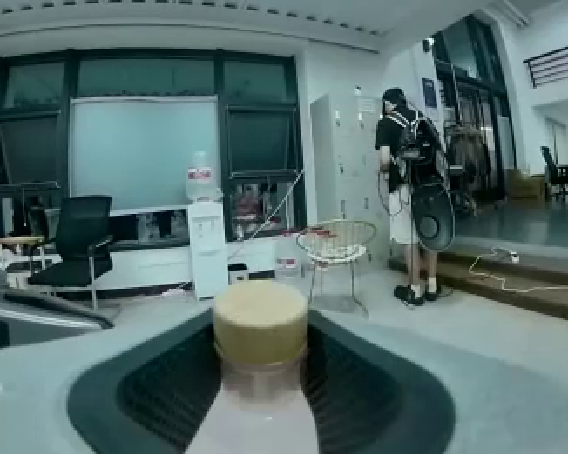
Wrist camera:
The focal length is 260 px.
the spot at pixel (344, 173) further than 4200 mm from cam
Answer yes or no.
no
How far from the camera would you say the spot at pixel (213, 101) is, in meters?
2.693 m, roughly.
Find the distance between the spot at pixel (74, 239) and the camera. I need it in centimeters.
It's 182.8 cm away.
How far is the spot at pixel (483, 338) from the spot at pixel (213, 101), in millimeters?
Looks like 3191 mm.
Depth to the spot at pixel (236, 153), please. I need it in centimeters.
It's about 285.7 cm away.
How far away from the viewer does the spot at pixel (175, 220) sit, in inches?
106.9 in or so.
